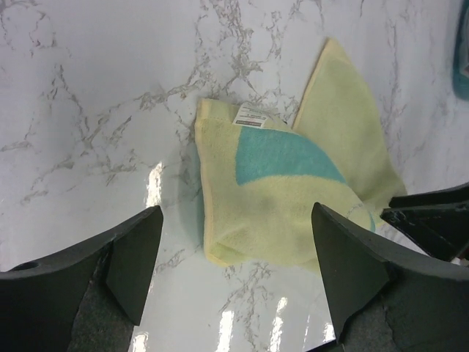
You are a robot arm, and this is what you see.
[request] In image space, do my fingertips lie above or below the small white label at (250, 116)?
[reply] Below
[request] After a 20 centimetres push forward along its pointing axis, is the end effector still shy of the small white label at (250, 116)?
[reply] No
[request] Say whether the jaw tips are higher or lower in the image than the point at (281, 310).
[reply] Higher
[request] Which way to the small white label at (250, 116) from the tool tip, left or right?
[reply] right
